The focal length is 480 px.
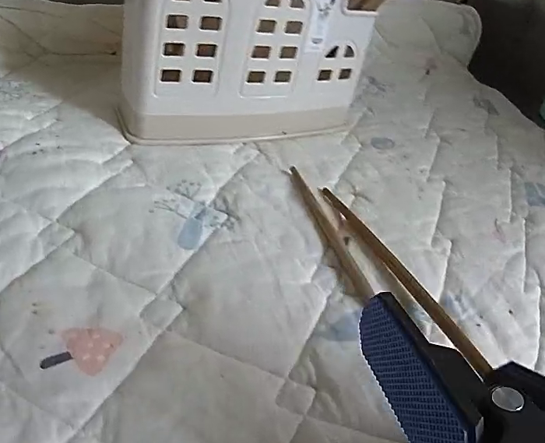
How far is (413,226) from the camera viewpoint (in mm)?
322

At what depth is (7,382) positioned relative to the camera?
172 mm

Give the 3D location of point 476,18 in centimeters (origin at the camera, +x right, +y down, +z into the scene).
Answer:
(29.2, -26.2, 57.6)

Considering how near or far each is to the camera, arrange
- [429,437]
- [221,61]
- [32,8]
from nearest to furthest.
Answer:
[429,437]
[221,61]
[32,8]

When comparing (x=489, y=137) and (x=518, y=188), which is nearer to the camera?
(x=518, y=188)

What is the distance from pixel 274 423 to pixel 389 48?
48.2 cm

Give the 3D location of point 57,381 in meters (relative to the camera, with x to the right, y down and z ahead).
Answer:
(-0.087, 0.070, 0.181)

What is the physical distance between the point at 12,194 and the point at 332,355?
204 mm

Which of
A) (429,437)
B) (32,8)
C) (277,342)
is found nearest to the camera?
(429,437)

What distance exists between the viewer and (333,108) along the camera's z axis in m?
0.394

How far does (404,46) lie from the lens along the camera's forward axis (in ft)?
1.831

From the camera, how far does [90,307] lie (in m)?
0.215

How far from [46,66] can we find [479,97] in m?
0.503

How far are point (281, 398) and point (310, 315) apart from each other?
5.3cm

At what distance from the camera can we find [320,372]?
22.0cm

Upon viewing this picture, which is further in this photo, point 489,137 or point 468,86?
point 468,86

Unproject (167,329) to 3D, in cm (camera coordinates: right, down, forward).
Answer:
(-4.7, 5.1, 21.7)

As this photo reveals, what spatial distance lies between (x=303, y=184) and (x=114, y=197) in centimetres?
12.6

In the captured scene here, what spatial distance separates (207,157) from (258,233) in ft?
0.256

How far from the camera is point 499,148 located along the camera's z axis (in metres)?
0.453

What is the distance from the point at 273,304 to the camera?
0.804 feet

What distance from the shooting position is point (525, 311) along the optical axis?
279 mm
